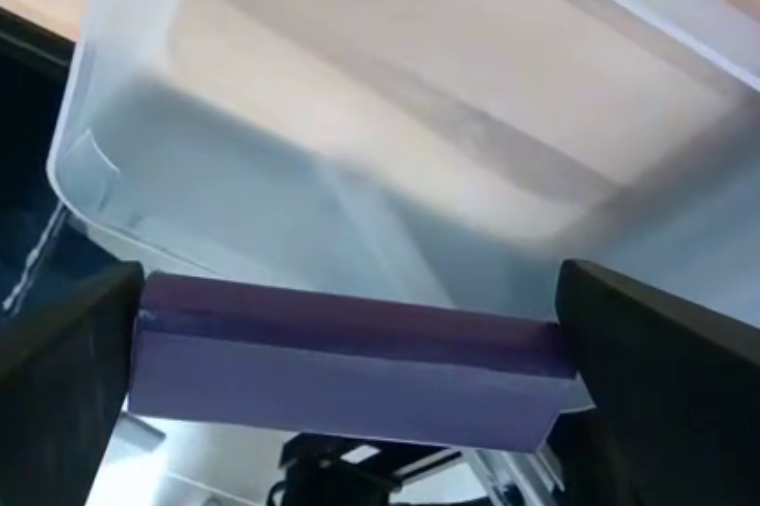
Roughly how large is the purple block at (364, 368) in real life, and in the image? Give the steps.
Physical size ≈ 7.4 cm
Edges: (134, 343), (568, 391)
Size in pixels = √((568 - 134)² + (391 - 343)²) = 437 px
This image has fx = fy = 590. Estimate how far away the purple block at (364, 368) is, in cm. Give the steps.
Depth = focal length × physical size / size in pixels = 590 × 7.4 / 437 = 10.0 cm
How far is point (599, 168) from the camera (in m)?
0.203
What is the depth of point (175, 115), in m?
0.206
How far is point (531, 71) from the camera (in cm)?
18.2
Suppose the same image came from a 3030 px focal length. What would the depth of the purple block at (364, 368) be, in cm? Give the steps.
Depth = focal length × physical size / size in pixels = 3030 × 7.4 / 437 = 51.3 cm
